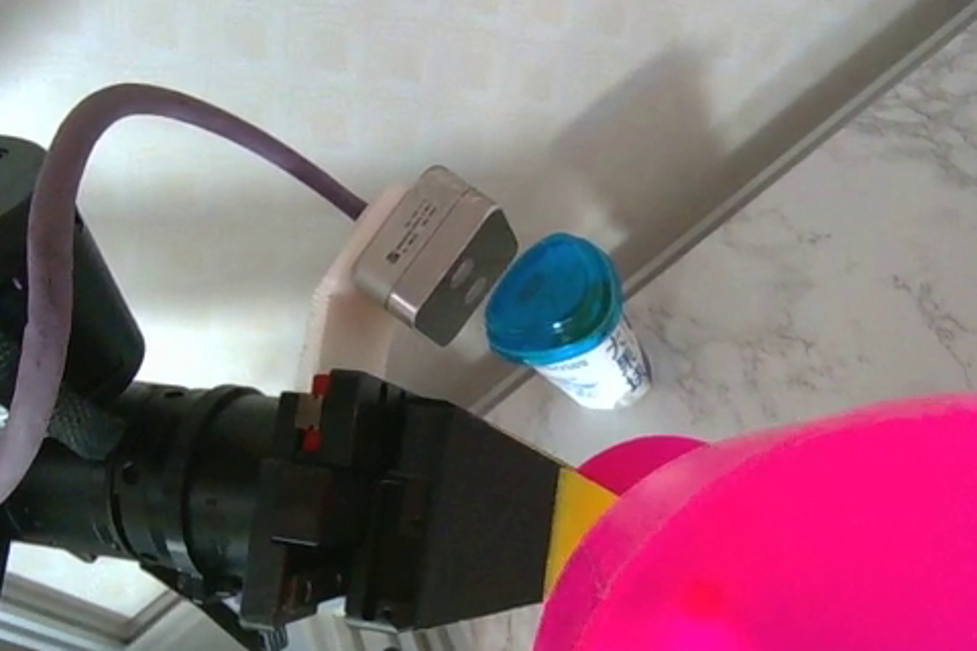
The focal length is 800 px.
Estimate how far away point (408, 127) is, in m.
0.56
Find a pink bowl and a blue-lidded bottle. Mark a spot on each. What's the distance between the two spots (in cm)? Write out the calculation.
Pink bowl: at (894, 615), depth ≈ 11.4 cm
Blue-lidded bottle: at (556, 320), depth ≈ 52.4 cm
Gap in the image plane ≈ 10.9 cm
Depth gap = 52.4 - 11.4 = 41.0 cm
Total distance = √(gap in the image plane² + depth gap²) = √(10.9² + 41.0²) = 42.4 cm
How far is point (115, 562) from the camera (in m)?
0.71
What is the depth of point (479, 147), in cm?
58.7
